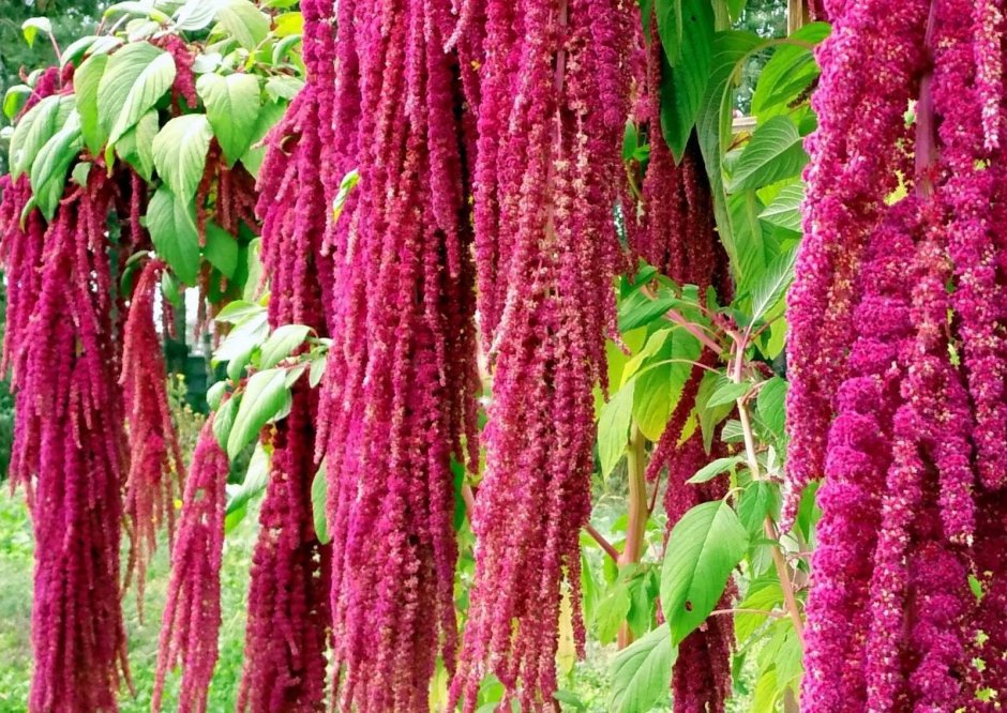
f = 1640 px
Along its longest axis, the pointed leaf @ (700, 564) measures 0.1 metres.
